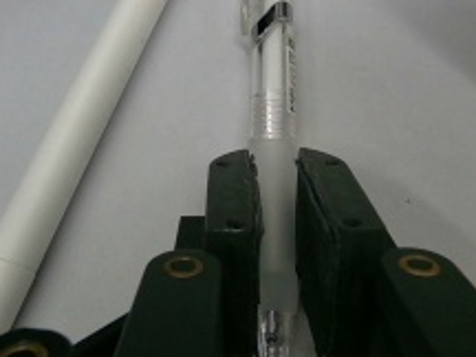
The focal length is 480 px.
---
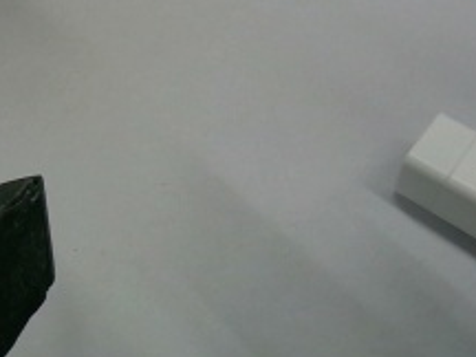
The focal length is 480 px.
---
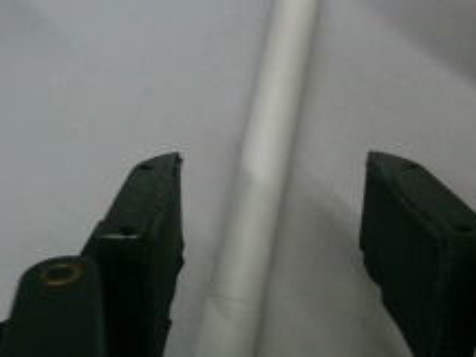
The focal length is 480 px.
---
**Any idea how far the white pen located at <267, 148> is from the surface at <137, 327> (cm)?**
6.7 centimetres

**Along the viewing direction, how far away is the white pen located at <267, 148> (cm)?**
12.7 centimetres

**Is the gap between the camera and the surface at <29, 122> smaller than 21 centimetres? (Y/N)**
Y

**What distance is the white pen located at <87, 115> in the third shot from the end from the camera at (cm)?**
12.0 centimetres

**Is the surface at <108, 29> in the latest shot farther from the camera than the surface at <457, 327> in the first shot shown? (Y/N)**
Y

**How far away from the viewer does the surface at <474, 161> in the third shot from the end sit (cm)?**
11.5 centimetres

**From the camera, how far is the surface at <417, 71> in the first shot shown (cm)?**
12.7 centimetres

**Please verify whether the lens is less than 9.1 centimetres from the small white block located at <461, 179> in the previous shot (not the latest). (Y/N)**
N

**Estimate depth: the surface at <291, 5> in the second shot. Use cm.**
18.0 centimetres

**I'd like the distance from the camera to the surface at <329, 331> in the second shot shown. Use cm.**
12.5 centimetres

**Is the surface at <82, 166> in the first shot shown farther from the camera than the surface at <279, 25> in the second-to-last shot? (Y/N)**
N

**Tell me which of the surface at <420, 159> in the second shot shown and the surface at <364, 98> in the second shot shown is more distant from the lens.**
The surface at <364, 98> in the second shot shown

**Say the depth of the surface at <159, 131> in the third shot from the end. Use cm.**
12.8 centimetres

